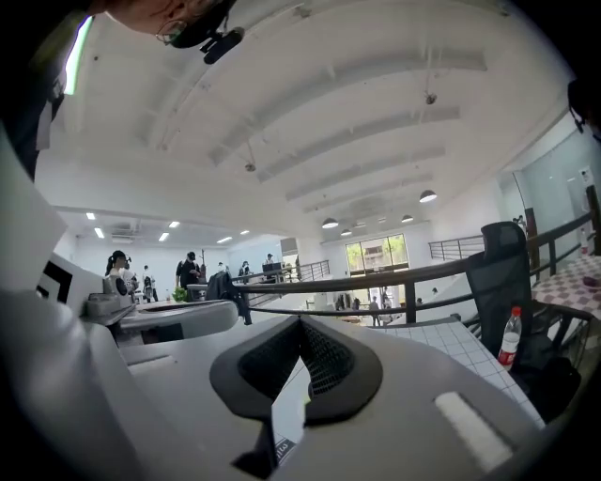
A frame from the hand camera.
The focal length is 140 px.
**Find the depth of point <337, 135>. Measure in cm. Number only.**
268.7

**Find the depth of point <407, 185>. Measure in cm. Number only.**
403.5

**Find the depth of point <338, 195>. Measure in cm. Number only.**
498.5

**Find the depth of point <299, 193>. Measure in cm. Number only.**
468.8

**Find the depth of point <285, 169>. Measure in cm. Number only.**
341.9

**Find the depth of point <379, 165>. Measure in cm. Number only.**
351.0

